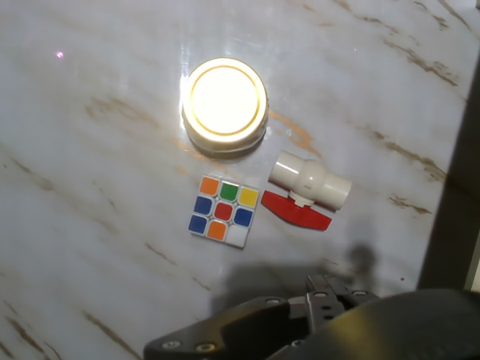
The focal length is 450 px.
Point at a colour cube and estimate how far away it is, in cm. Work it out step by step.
Location: (223, 214)
Opposite edges: (215, 240), (232, 182)
Size in the image = √((232 - 215)² + (240 - 182)²) = 60 px
True size ≈ 5.6 cm
Depth = focal length · true size / size in the image = 450 · 5.6 / 60 = 42.0 cm
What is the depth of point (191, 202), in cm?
46.2
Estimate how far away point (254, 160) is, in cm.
46.4
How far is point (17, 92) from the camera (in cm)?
45.6
